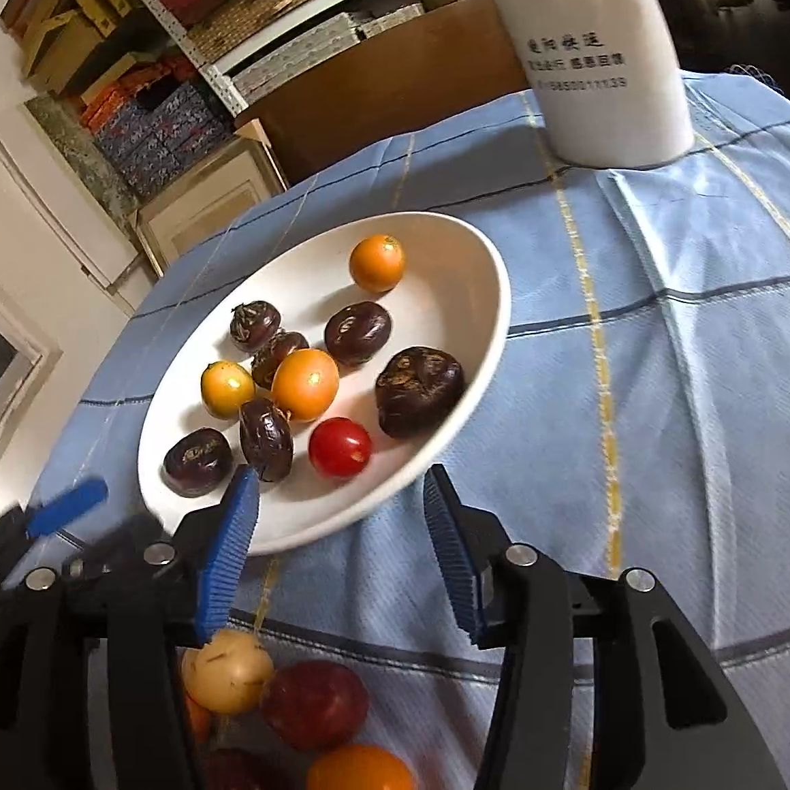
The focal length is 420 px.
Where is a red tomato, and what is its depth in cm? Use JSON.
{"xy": [341, 447], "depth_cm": 17.8}
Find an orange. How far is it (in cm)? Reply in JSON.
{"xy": [307, 379], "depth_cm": 21.0}
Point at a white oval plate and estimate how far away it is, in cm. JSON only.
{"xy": [451, 299], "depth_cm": 23.5}
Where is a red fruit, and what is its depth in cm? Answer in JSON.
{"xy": [314, 705], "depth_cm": 10.7}
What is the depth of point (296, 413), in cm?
21.1
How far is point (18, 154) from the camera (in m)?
0.97
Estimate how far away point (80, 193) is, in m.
1.21
